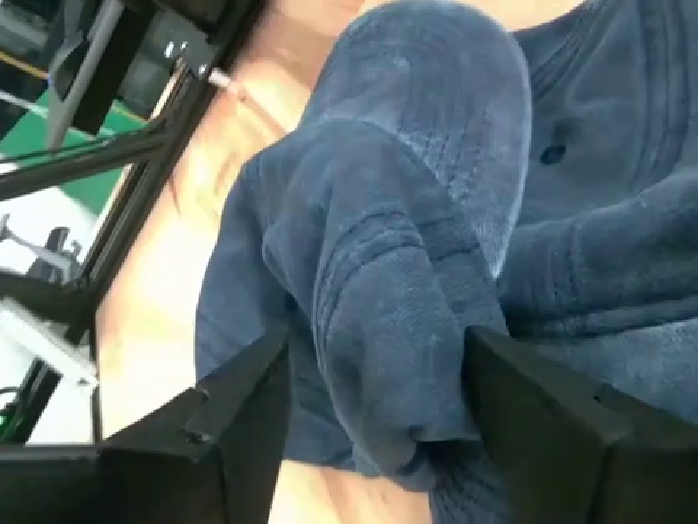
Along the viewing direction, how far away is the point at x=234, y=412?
about 6.5 centimetres
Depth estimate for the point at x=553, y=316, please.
about 11.5 centimetres
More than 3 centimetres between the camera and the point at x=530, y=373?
yes
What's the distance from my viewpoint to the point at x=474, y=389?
about 9.9 centimetres
